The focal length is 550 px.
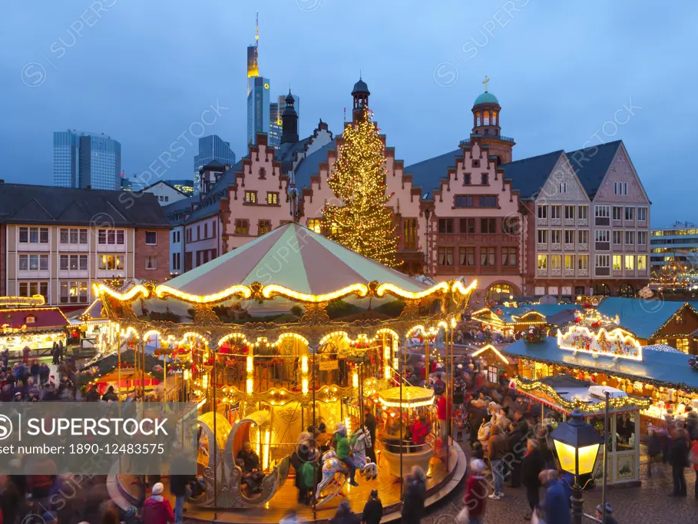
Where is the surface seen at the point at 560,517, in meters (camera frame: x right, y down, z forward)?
(3.11, 3.74, 7.97)

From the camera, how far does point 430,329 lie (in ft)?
41.5

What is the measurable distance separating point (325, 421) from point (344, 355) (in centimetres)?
174

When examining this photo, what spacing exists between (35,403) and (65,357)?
1613 centimetres

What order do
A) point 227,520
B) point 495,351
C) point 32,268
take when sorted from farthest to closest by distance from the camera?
point 32,268 → point 495,351 → point 227,520

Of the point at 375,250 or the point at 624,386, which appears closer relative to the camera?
the point at 624,386

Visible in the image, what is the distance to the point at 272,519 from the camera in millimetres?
10071

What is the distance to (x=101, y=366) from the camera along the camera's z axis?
19.1 meters

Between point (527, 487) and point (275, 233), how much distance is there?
27.0 ft

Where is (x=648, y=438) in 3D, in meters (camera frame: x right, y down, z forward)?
(7.35, 4.32, 13.30)

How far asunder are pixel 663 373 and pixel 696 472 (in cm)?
396

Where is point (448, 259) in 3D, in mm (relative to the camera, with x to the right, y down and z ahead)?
(8122, -226, 44837)

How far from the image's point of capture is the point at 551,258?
4631 cm

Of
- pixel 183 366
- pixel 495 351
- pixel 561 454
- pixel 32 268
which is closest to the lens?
pixel 561 454

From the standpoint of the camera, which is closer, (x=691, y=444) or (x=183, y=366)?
(x=691, y=444)

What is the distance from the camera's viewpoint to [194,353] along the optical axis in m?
17.2

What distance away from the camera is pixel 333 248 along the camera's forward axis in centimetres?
1396

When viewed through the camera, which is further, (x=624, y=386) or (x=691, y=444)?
(x=624, y=386)

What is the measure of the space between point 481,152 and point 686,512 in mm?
36903

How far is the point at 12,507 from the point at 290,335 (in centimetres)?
523

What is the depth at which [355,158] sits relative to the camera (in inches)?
1244

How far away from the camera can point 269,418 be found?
13503 millimetres

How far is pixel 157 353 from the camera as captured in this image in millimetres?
18120
